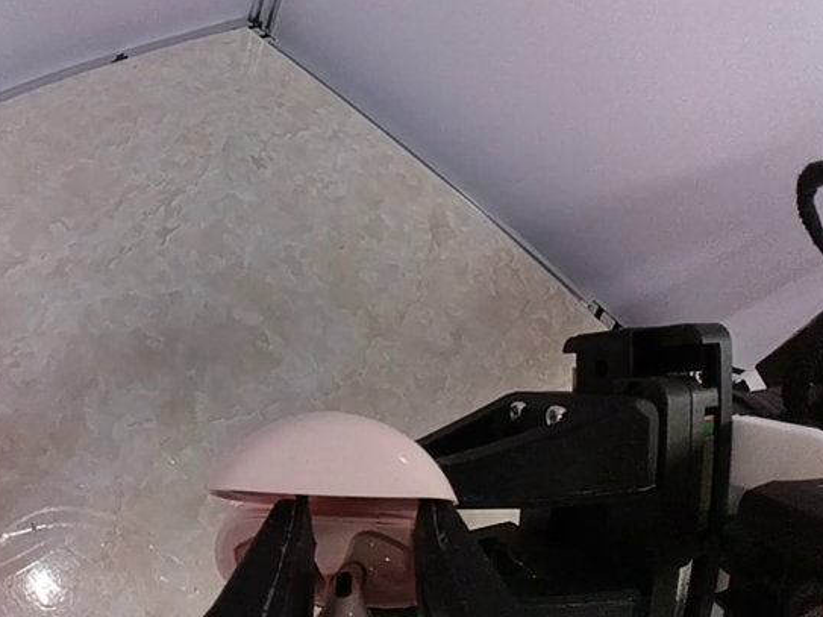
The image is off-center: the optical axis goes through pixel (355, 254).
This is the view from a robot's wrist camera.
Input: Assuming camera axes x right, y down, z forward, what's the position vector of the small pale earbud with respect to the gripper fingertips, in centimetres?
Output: (-0.3, 1.5, -0.4)
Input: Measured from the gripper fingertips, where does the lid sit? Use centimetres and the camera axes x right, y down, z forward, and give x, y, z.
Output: (-0.5, -1.5, -0.4)
